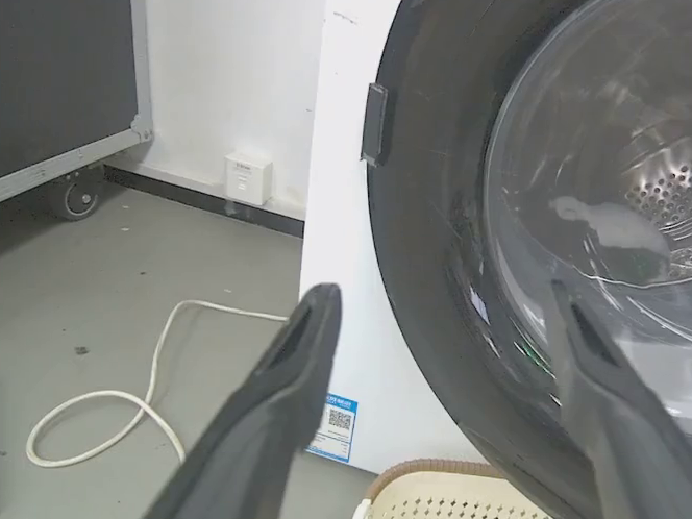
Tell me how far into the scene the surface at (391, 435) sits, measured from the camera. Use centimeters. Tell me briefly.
The surface at (391, 435) is at a depth of 59.3 centimeters.
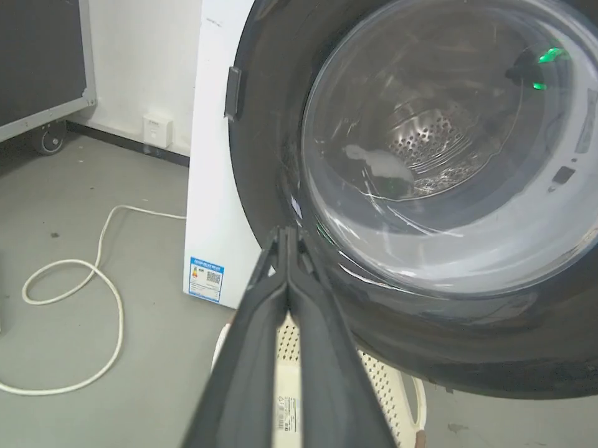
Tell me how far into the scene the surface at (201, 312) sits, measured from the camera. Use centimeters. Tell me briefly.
The surface at (201, 312) is at a depth of 65.0 centimeters.
